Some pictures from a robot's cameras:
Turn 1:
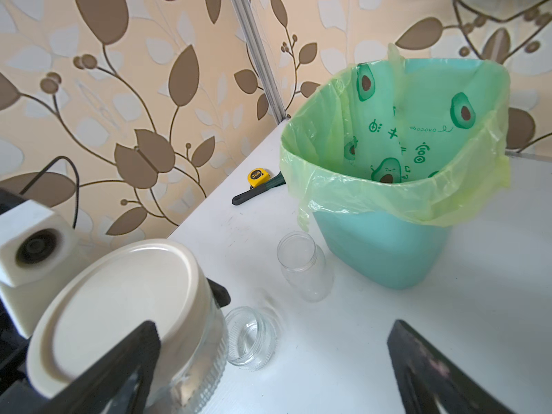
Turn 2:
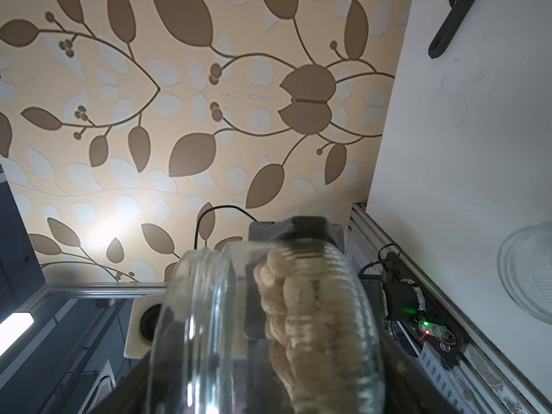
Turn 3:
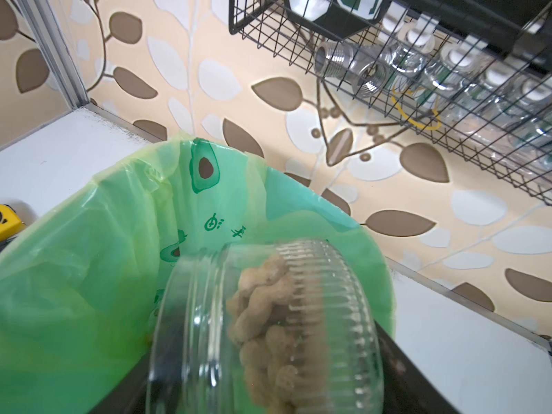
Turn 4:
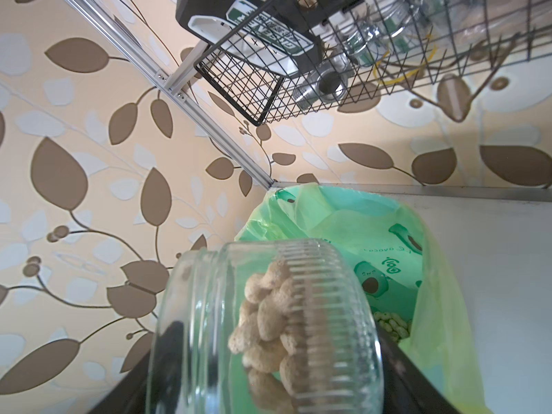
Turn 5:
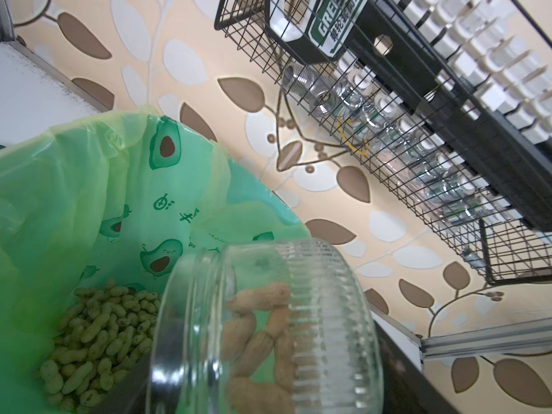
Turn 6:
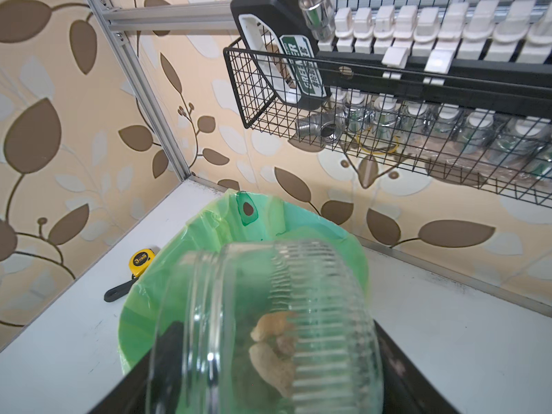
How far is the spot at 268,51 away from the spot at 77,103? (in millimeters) 531 mm
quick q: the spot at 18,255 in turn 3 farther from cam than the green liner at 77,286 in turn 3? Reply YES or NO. NO
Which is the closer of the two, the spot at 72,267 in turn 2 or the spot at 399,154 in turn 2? the spot at 399,154 in turn 2
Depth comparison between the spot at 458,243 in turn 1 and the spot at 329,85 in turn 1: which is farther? the spot at 458,243 in turn 1
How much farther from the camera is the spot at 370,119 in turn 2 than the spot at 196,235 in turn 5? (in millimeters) 338 mm
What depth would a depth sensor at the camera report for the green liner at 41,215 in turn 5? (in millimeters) 162 mm
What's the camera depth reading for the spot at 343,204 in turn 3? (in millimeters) 472 mm
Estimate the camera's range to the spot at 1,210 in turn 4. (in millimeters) 475 mm
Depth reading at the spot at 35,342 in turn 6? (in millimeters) 486 mm
